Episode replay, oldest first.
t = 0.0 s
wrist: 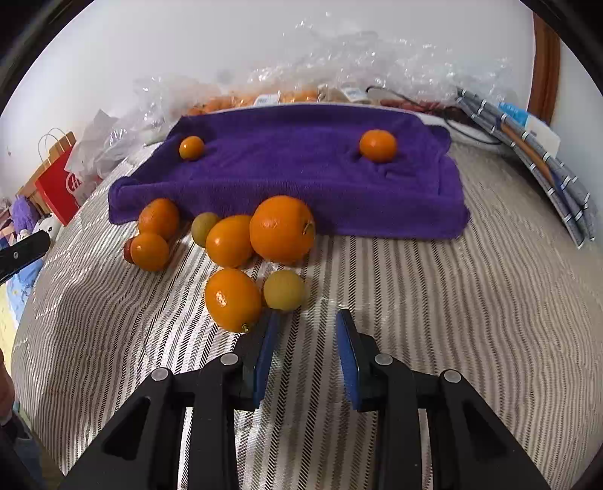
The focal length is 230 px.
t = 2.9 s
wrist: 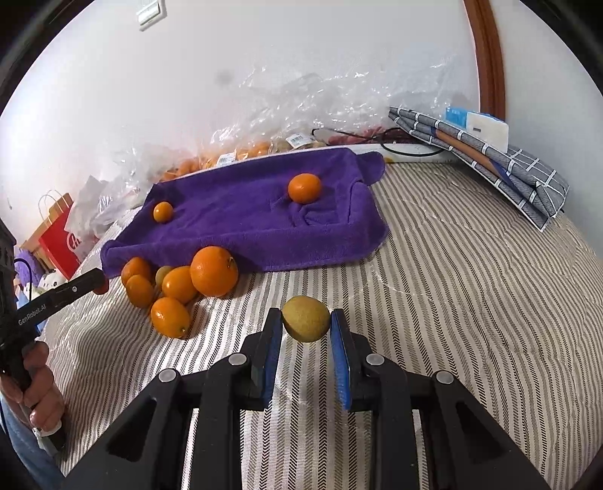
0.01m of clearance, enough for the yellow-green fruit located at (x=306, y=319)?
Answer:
No.
